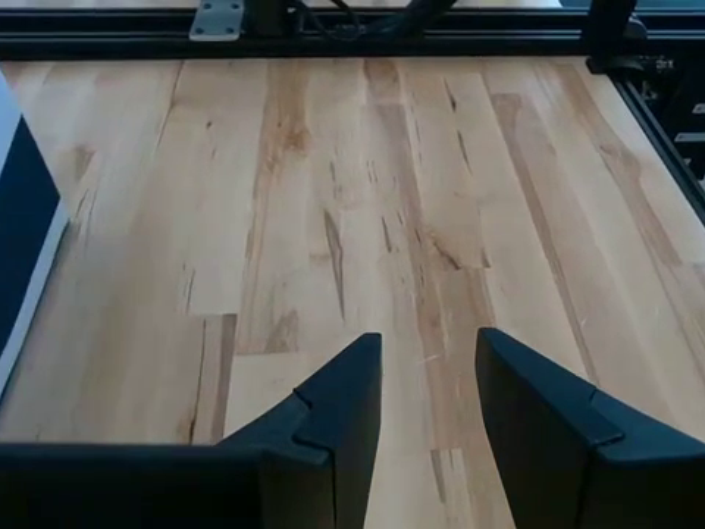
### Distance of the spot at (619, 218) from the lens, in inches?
Approximately 14.7 in

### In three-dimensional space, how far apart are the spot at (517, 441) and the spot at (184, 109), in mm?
Approximately 474 mm

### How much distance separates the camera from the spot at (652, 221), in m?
Approximately 0.371 m

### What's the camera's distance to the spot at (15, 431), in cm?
Approximately 28.7 cm

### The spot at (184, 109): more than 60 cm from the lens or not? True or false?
False

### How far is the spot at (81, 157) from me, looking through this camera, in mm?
Approximately 431 mm

